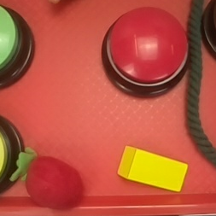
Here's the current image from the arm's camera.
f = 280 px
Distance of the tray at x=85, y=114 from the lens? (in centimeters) 28.8 cm
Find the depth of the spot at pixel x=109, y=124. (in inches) 11.3 in
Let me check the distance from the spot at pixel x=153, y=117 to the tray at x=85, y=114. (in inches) 2.7 in
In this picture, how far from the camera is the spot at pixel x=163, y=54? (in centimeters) 26.3 cm
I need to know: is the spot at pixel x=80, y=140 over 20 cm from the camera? Yes
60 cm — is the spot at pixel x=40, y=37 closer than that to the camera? Yes
